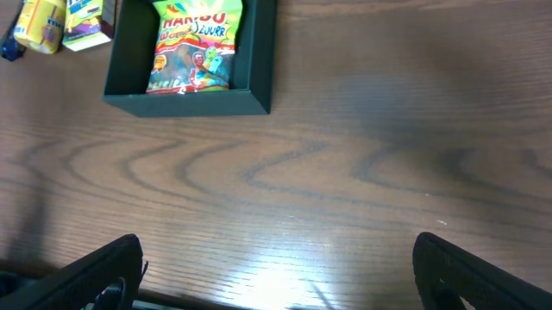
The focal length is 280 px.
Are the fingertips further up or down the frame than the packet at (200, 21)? In the frame, the fingertips appear further down.
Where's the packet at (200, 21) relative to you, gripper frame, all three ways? The packet at (200, 21) is 4.2in to the left, 3.1in up and 14.6in forward.
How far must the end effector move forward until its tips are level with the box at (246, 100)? That'd be 9.8in.
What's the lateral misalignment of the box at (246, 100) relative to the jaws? 1.3in to the left to line up with the box at (246, 100).
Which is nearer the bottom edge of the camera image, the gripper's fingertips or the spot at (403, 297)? The spot at (403, 297) is closer to the bottom edge than the gripper's fingertips.
